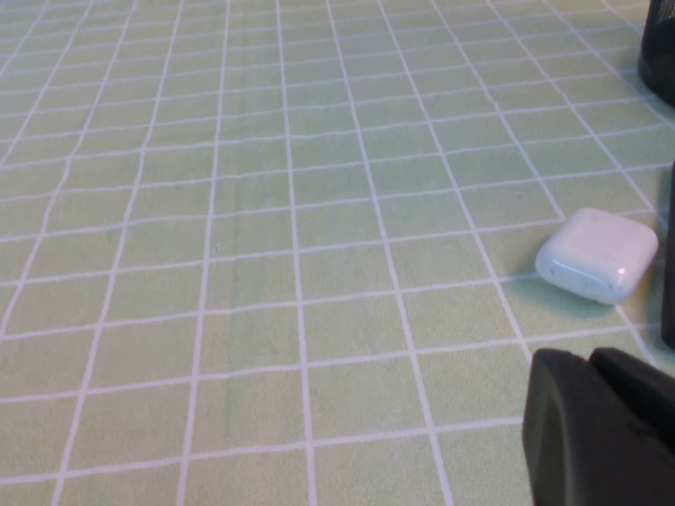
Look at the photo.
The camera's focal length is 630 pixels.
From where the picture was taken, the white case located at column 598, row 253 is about 11 inches away.
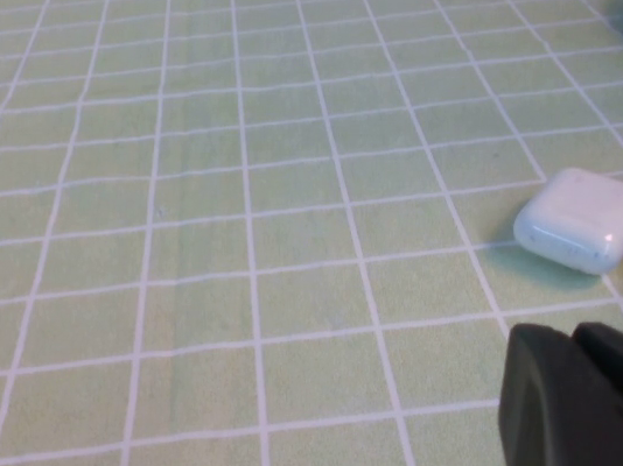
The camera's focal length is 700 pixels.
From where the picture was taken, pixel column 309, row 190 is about 14 inches away.
